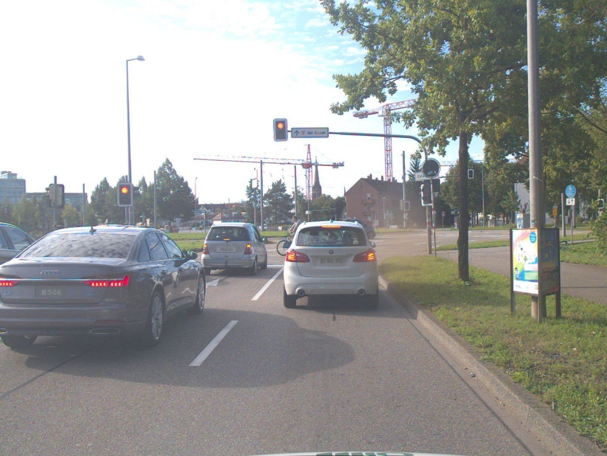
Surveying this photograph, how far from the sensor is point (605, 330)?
24.1 ft

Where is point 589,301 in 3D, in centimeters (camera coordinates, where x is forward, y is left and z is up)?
(985, -470, -115)

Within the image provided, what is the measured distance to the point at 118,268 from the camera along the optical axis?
273 inches

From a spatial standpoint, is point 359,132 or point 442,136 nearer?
point 442,136

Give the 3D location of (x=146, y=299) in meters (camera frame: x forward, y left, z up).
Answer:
(7.28, 1.84, -0.79)

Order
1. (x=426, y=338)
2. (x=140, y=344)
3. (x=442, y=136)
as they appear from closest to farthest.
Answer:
(x=140, y=344)
(x=426, y=338)
(x=442, y=136)

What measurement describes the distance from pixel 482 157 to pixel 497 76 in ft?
88.0

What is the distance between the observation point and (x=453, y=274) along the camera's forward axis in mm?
15464

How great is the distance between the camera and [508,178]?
36335 mm

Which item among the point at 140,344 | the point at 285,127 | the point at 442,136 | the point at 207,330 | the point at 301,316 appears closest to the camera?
the point at 140,344

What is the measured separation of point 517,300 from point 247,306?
494cm

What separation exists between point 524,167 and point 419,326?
30.1 meters

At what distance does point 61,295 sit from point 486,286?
8.38 m

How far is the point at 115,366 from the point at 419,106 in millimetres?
8098

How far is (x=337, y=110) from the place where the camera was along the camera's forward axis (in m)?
14.4

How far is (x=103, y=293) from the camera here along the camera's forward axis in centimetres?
688

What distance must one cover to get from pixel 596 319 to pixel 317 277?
466 cm

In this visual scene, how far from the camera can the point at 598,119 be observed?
16.1 m

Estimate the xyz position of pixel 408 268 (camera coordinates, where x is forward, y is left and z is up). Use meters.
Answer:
(17.87, -3.10, -1.12)

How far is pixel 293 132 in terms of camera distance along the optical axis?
2852 centimetres

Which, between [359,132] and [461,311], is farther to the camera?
[359,132]

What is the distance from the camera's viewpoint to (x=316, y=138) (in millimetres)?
28629

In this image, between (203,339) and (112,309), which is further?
(203,339)
